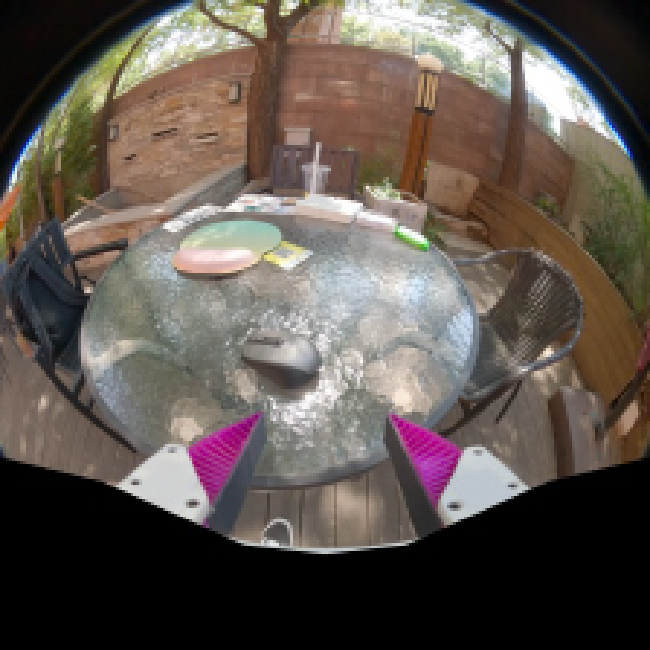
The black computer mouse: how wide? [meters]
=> 0.056
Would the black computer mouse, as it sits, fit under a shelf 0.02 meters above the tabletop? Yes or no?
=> No
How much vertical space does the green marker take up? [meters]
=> 0.018
